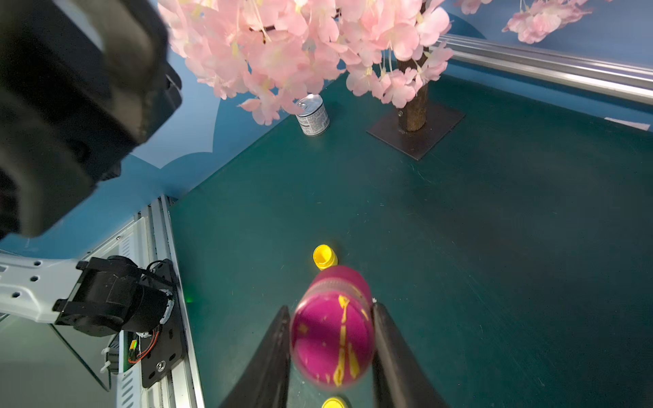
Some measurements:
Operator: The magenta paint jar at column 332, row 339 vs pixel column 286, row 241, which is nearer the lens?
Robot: magenta paint jar at column 332, row 339
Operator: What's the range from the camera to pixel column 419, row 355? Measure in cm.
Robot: 27.8
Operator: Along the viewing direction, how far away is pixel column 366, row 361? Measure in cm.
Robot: 7.8
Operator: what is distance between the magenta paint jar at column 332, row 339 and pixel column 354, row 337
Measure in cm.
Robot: 0.8
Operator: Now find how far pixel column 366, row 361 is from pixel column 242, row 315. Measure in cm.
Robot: 35.8
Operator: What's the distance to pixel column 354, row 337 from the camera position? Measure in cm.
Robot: 8.0
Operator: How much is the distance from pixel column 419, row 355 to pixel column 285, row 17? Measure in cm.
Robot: 35.4
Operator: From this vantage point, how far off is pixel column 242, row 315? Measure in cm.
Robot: 37.3
